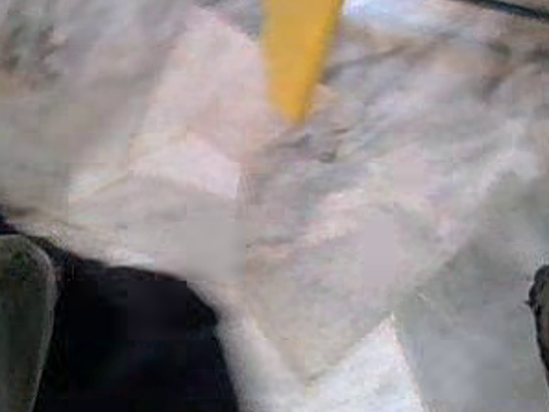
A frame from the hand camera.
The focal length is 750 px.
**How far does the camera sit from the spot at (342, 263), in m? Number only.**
0.920

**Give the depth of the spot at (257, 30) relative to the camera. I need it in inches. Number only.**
47.3

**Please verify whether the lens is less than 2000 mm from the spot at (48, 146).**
yes

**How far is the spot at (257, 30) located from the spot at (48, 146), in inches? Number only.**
15.2

